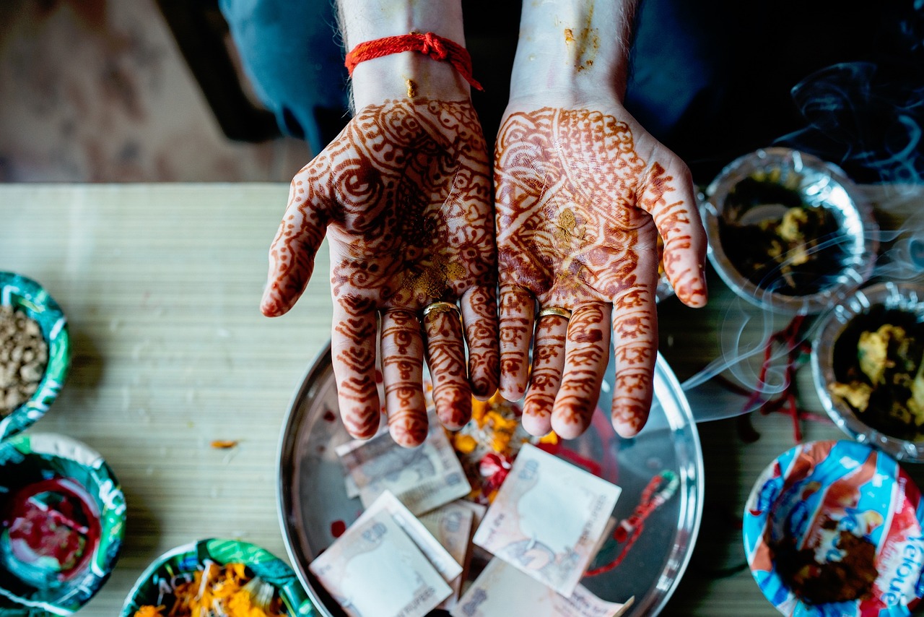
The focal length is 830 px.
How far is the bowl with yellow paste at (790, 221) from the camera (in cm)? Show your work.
Endpoints: (705, 231), (879, 231)
Real span ≈ 10.8 cm
Apparent span = 879 - 705 = 174 px
Distance = focal length × real span / apparent span = 830 × 10.8 / 174 = 51.5 cm
